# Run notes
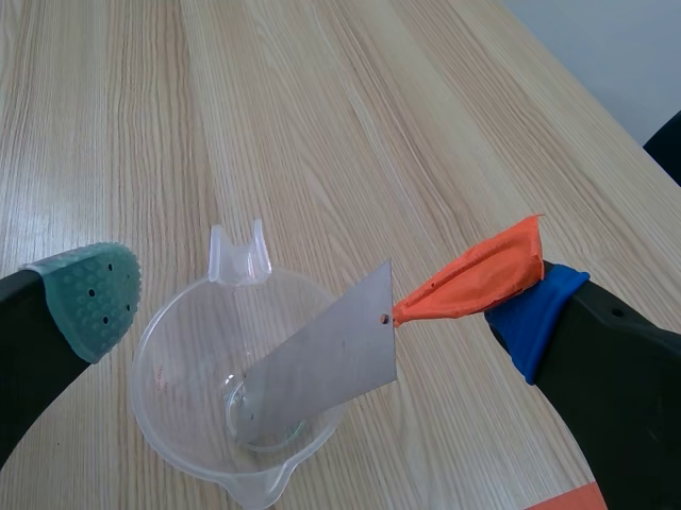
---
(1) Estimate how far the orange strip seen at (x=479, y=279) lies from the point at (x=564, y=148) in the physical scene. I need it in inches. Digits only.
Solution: 14.2
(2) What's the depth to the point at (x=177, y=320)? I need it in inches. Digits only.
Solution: 7.6
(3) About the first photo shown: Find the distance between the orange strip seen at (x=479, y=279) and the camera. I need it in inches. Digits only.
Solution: 3.6
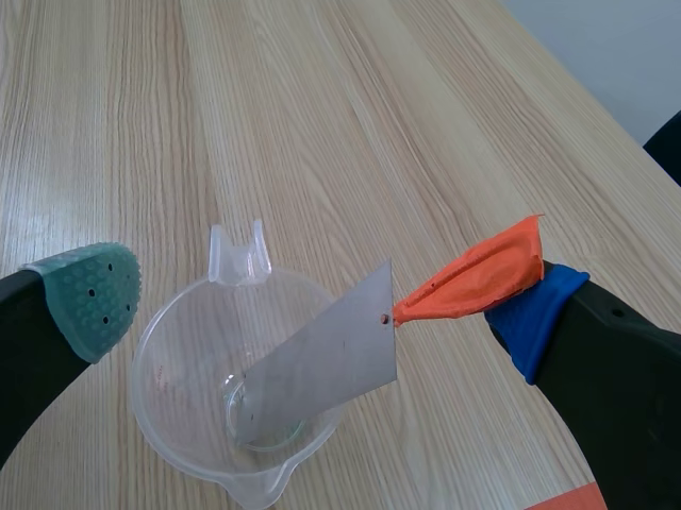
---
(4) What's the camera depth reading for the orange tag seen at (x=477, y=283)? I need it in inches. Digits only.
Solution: 3.7
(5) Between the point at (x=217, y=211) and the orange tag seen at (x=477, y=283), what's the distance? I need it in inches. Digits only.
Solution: 10.5
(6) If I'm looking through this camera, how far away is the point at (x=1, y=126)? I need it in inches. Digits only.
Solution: 13.8
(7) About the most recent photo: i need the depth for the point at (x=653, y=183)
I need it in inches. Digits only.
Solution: 14.6
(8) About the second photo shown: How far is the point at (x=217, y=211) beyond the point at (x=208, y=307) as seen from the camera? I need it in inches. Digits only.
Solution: 4.7
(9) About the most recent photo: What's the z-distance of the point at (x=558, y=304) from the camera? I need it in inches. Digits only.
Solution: 3.3
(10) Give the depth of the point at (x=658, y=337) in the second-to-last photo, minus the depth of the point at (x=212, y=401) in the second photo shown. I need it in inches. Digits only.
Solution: -7.3
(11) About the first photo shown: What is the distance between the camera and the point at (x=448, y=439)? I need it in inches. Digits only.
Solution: 9.6
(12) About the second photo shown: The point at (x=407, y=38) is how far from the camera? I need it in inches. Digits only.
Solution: 18.6
